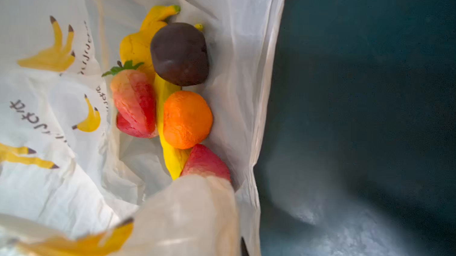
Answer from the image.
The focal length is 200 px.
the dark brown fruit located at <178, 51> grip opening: 5.4 centimetres
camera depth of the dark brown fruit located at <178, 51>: 18.9 centimetres
